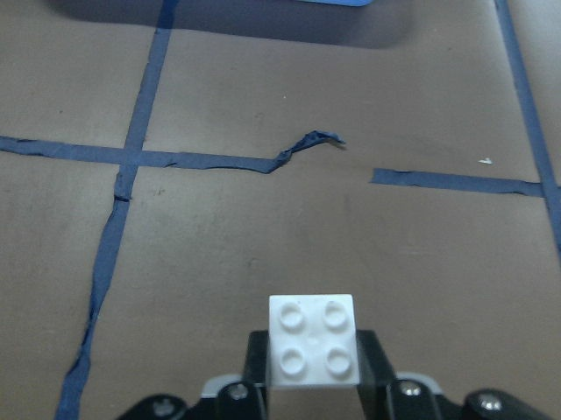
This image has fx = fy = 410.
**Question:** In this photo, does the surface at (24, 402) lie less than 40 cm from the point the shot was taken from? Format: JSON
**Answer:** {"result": true}

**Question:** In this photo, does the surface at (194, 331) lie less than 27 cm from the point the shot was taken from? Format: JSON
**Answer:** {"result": true}

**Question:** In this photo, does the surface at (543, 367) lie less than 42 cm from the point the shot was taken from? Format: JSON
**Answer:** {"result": true}

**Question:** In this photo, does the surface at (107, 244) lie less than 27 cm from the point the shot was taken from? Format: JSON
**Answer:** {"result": true}

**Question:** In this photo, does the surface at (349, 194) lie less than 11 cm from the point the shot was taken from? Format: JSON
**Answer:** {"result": false}

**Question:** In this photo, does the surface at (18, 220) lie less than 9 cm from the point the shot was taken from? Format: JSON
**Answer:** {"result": false}

